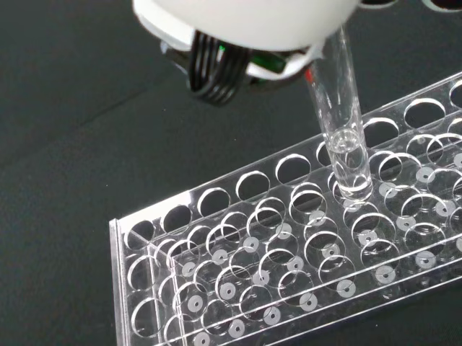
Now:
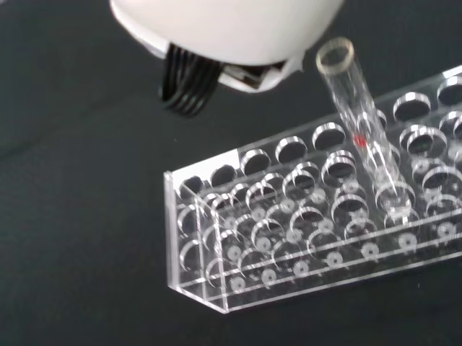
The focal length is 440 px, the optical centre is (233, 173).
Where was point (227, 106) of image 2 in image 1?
[177, 140]
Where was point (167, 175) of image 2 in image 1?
[113, 223]
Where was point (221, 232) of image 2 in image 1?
[179, 282]
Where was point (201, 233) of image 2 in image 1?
[155, 286]
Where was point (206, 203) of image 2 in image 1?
[160, 249]
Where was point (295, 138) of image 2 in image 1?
[256, 172]
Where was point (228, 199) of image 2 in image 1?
[185, 243]
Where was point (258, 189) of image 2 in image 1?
[218, 230]
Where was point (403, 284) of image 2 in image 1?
[385, 324]
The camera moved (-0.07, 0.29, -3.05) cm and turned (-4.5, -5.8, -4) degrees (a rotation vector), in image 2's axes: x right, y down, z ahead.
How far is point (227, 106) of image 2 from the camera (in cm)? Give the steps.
Same point in image 1: (177, 140)
Lens distortion: small
Corrected for the turn = (177, 140) rotated by (4.5, 5.8, 4) degrees = (225, 103)
Shift in y = 103 − 106 = -3 px, too small to triangulate
Depth ≈ 40.0 cm
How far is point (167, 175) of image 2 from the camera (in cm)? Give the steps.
Same point in image 1: (113, 223)
Lens distortion: small
Corrected for the turn = (113, 223) rotated by (4.5, 5.8, 4) degrees = (158, 181)
Shift in x = 158 − 167 = -9 px, too small to triangulate
Depth ≈ 29.4 cm
